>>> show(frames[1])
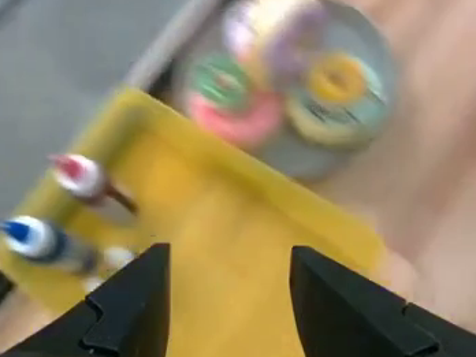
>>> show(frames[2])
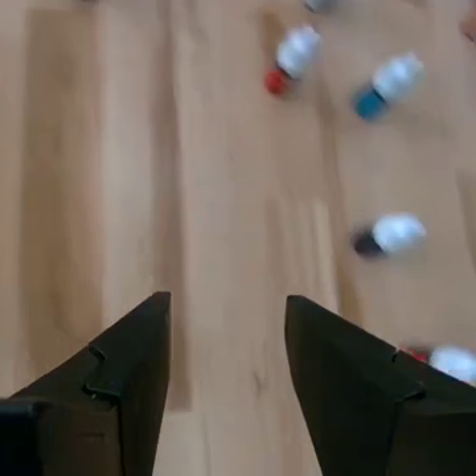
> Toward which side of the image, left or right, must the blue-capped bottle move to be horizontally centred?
left
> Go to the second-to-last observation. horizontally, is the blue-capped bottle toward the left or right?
left
